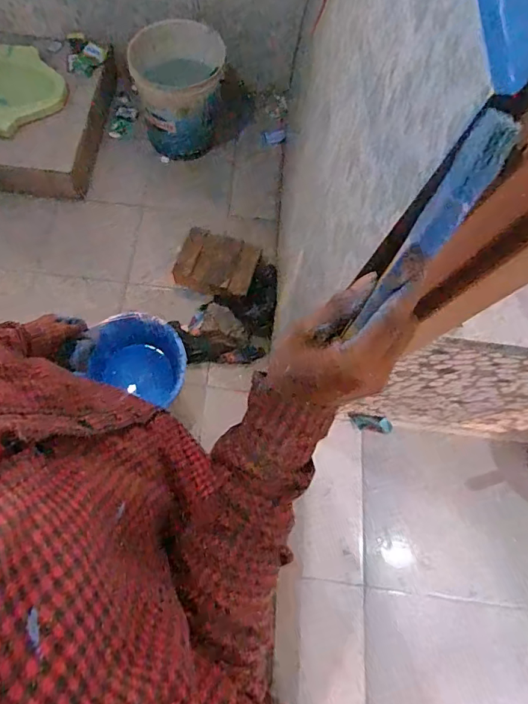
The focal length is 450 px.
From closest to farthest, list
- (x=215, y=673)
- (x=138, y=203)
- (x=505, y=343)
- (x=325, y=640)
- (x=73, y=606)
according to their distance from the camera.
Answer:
(x=73, y=606), (x=215, y=673), (x=505, y=343), (x=325, y=640), (x=138, y=203)

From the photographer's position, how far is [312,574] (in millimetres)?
1353

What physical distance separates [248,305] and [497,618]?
0.988 meters

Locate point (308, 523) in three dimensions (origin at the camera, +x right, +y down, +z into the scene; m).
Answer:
(0.108, 0.451, 1.404)

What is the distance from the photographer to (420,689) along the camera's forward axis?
4.201 ft

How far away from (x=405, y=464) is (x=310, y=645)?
563 millimetres

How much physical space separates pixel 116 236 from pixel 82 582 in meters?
1.395

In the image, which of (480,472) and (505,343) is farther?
(480,472)

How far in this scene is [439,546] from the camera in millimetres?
1461

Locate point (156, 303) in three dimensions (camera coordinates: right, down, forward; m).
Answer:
(-0.355, -0.171, 1.410)

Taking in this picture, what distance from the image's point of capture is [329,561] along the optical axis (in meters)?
1.357

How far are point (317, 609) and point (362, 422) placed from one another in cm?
47.7

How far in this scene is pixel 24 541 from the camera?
0.198 m

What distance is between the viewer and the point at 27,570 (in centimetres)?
19.2

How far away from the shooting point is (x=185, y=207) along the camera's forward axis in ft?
4.905

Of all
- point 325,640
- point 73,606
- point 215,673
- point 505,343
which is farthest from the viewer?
point 325,640

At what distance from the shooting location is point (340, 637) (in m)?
1.273

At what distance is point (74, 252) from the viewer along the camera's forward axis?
4.604ft

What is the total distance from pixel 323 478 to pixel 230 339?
476 millimetres

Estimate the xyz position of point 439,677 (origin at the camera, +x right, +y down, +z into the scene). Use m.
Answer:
(0.392, 0.728, 1.287)

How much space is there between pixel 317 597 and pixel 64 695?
4.137 feet

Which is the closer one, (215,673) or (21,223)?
(215,673)

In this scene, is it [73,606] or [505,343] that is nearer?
[73,606]
